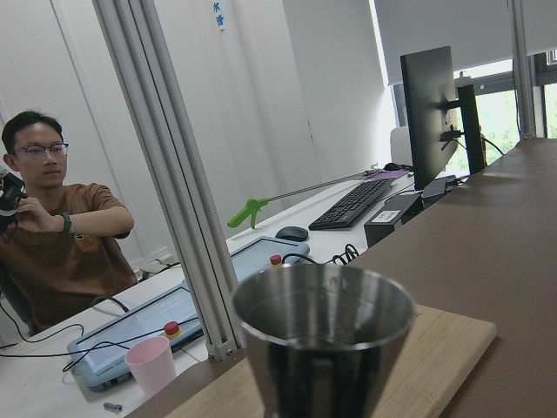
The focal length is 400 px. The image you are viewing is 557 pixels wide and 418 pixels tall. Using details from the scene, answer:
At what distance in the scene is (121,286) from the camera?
1480 millimetres

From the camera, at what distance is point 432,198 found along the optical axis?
1.153 m

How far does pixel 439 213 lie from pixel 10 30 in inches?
87.15

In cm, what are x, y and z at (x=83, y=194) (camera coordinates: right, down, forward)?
(-70.0, -6.0, 145.3)

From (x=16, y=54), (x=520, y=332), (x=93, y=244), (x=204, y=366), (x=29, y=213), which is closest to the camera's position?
(x=520, y=332)

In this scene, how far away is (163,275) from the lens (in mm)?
1224

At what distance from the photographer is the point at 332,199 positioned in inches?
61.20

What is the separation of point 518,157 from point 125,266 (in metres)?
1.358

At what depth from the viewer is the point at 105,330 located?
90.7cm

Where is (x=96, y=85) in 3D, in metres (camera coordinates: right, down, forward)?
(-1.027, -0.705, 2.272)

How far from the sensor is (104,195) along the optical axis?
1.429m

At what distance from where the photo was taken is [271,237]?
1.207m

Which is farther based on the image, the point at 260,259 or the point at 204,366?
the point at 260,259

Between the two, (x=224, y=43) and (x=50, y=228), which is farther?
(x=224, y=43)

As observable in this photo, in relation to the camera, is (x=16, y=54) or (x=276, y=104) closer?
(x=16, y=54)

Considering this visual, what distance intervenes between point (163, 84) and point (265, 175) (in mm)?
2259

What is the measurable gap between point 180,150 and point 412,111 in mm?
602

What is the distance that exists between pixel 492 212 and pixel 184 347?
26.88 inches

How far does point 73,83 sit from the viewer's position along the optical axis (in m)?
2.199

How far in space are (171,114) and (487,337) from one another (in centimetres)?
45.7

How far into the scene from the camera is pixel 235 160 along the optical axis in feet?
9.515

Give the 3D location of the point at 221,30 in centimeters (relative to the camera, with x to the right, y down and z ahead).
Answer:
(-35.5, -111.5, 250.3)

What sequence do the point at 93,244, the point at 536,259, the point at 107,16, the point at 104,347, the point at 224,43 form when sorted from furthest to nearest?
the point at 224,43 > the point at 93,244 > the point at 104,347 > the point at 536,259 > the point at 107,16
